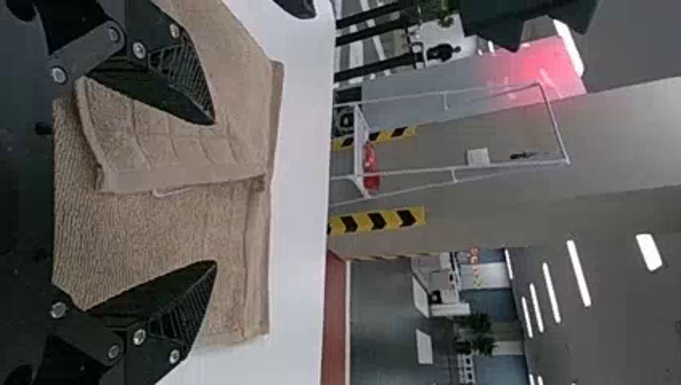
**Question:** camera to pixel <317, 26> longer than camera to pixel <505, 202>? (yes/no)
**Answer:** no

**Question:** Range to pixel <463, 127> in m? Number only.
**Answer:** 2.30

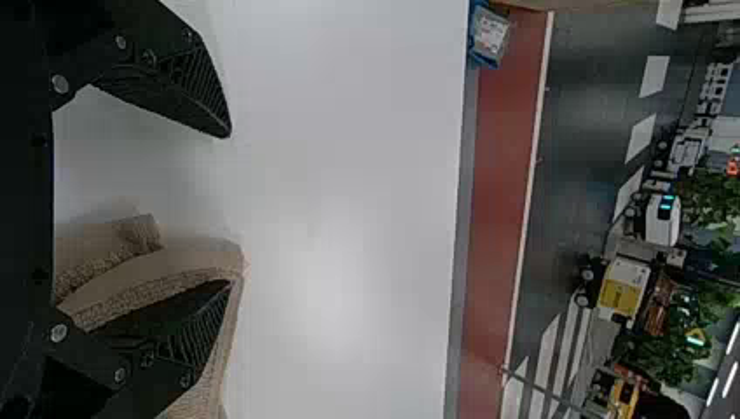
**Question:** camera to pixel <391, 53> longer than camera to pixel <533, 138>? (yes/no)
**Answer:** no

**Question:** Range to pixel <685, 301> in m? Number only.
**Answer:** 10.44

